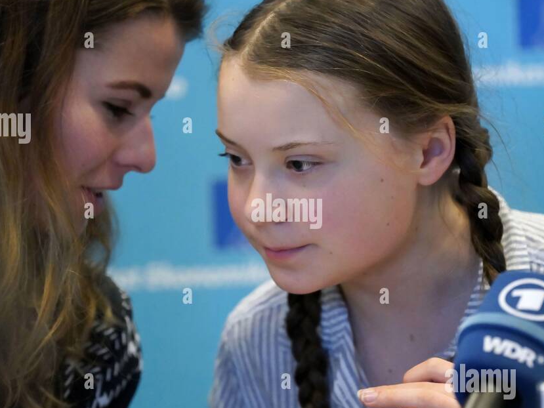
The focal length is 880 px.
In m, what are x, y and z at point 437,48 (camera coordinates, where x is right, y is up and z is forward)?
(0.19, 0.18, 1.02)

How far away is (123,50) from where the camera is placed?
1.08 meters

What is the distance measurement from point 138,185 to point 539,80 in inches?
20.0

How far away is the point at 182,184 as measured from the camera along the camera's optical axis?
3.62 feet

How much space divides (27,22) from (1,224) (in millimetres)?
244

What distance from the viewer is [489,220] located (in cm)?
106

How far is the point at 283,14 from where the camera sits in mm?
1014

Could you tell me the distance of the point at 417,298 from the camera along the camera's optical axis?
1.08 meters

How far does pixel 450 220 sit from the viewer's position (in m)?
1.06

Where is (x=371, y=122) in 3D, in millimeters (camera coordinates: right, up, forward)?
(111, 91, 988)

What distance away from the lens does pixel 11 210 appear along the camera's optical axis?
108 cm

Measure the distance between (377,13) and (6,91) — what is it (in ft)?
1.47

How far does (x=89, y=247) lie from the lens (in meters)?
1.12

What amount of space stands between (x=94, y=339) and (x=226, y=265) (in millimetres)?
199

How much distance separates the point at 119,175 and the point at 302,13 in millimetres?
309

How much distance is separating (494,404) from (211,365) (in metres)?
0.47

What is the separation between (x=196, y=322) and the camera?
1.11 meters

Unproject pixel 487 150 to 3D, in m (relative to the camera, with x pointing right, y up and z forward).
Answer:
(0.26, 0.06, 1.05)
